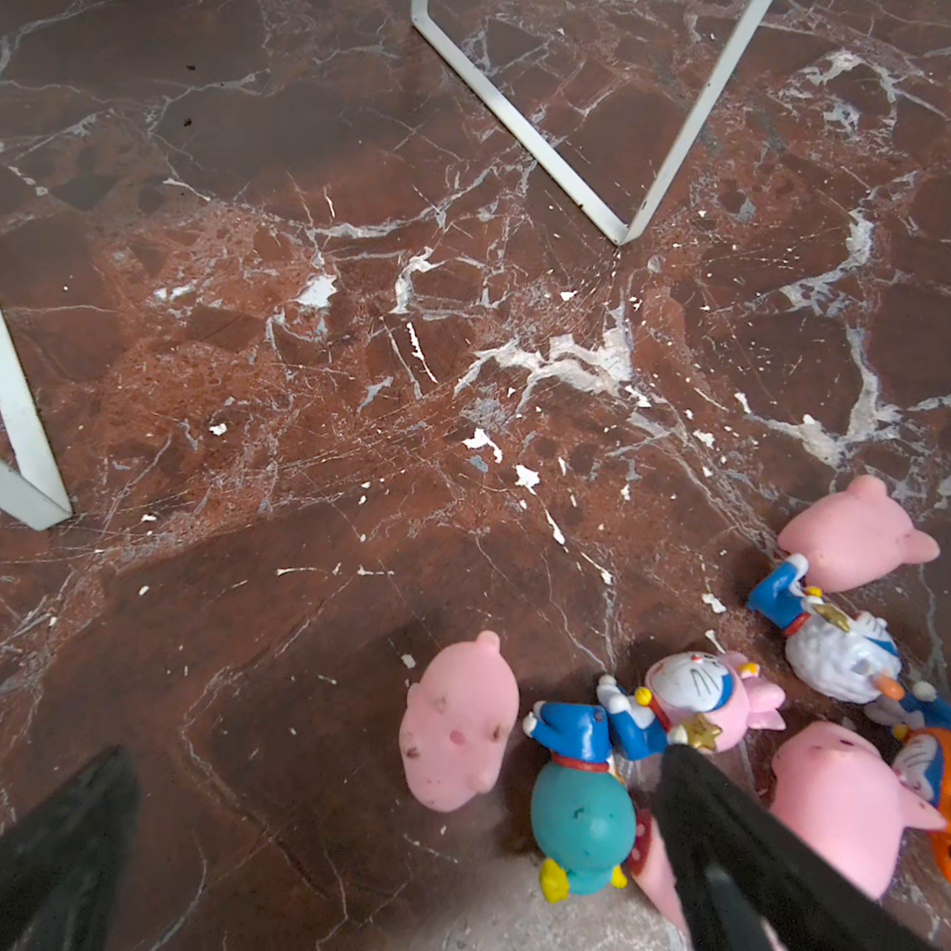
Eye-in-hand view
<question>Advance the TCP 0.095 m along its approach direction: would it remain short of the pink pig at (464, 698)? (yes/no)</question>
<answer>no</answer>
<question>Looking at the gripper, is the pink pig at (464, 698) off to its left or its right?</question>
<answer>Right.</answer>
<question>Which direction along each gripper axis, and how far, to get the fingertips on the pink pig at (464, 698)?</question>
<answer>Right 0.021 m, down 0.033 m, forward 0.046 m.</answer>
